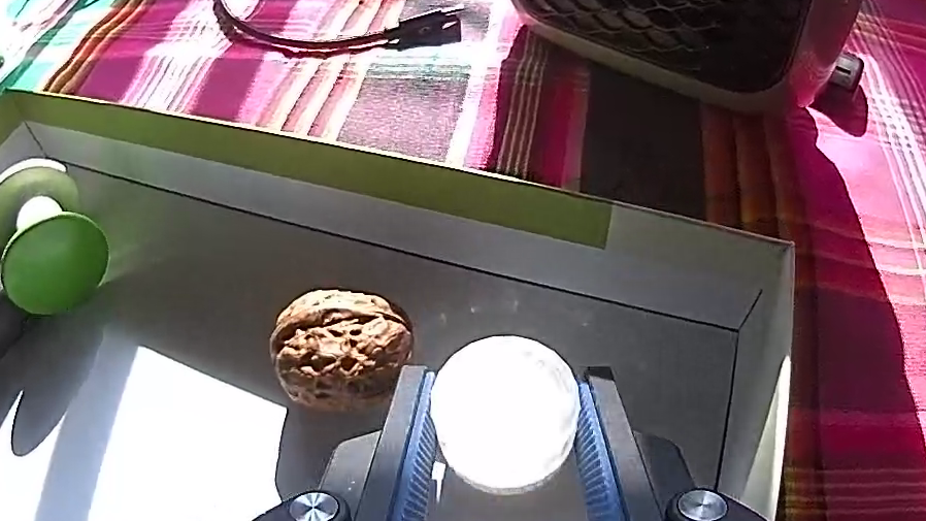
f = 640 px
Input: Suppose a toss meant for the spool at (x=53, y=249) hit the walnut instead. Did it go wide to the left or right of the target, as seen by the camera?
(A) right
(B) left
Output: A
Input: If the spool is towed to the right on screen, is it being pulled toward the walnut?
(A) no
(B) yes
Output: B
